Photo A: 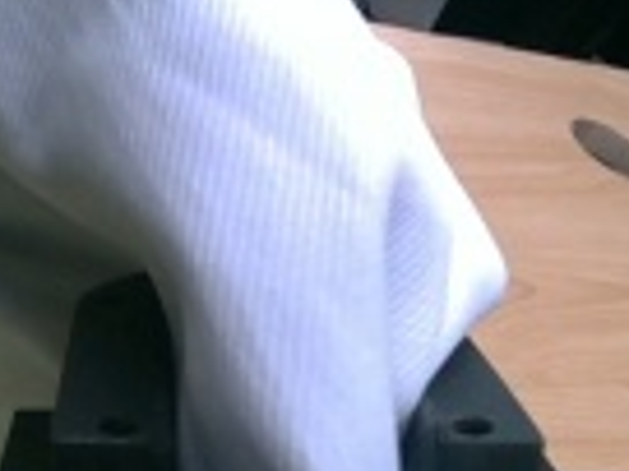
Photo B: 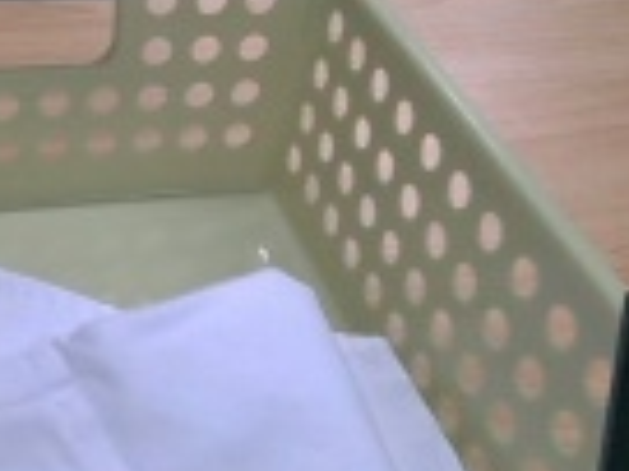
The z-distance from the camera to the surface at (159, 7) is 28.7 centimeters.
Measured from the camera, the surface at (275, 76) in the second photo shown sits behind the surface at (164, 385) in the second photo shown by 10.7 centimeters.
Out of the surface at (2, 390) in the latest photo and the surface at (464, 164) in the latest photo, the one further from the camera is the surface at (464, 164) in the latest photo.
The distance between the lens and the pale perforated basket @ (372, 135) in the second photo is 27.9 centimeters.
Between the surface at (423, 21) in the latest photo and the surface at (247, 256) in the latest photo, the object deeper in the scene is the surface at (423, 21) in the latest photo.
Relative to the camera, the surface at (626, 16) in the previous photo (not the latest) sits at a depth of 163.0 centimeters.
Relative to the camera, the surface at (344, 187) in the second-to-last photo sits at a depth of 8.3 centimeters.
